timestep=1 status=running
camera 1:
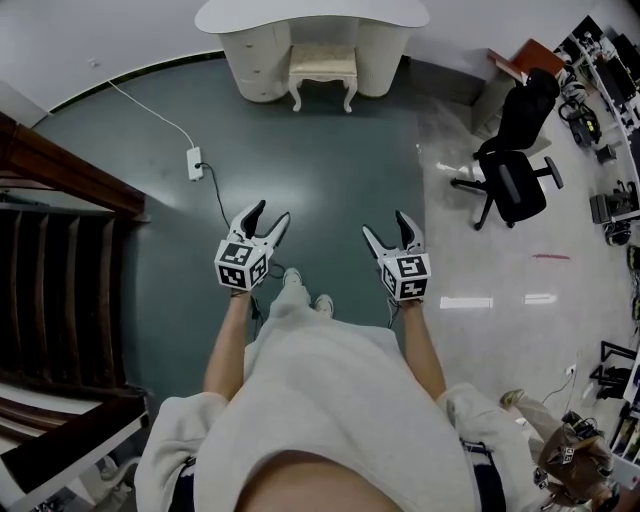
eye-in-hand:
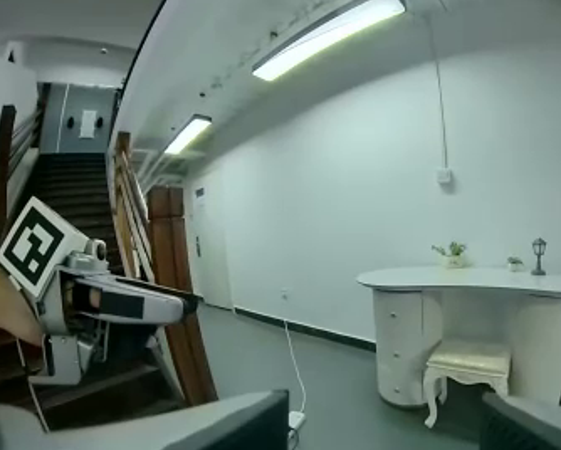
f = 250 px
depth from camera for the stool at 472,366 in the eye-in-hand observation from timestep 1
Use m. Roughly 0.77 meters.
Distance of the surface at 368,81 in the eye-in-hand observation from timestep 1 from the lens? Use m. About 2.01 meters from the camera.
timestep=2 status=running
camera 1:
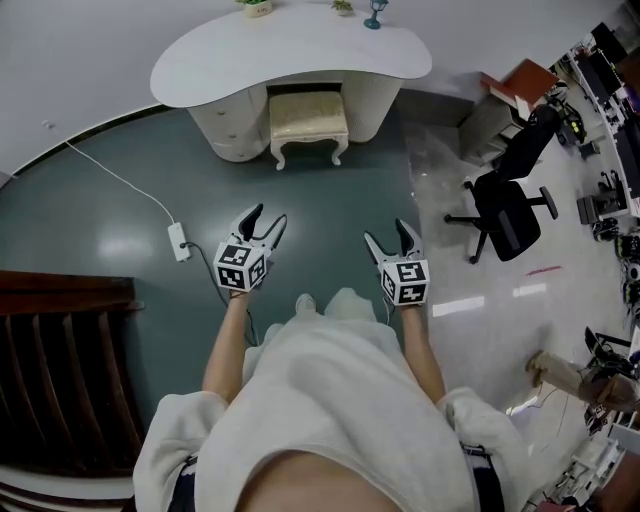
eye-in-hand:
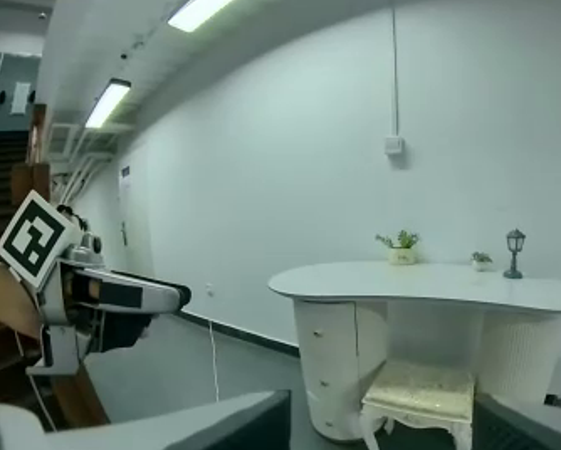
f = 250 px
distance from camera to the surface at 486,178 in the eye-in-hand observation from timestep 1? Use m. That's 1.26 meters.
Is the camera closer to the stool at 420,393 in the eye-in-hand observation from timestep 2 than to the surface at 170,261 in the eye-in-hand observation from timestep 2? Yes.
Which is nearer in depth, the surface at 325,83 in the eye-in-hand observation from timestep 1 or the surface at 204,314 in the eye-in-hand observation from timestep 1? I'd say the surface at 325,83 in the eye-in-hand observation from timestep 1.
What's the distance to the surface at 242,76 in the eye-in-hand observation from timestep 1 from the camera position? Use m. Approximately 2.84 meters.
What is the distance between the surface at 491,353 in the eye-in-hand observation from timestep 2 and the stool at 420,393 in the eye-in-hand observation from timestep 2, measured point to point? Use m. Best guess: 0.30 meters.
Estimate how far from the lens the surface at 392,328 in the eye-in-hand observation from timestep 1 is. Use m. 1.19 meters or so.
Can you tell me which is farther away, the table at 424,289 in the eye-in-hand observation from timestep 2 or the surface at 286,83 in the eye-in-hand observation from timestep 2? That would be the surface at 286,83 in the eye-in-hand observation from timestep 2.
